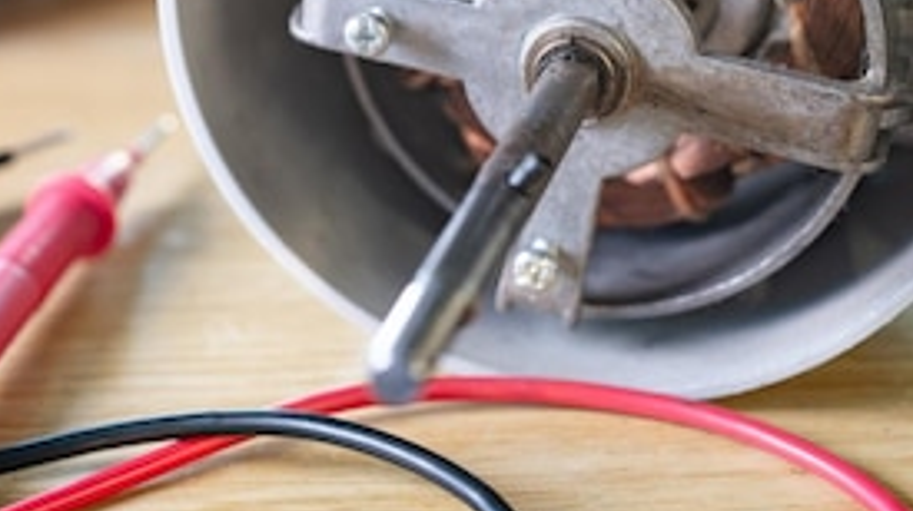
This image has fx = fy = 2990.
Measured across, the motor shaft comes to 0.8 centimeters.
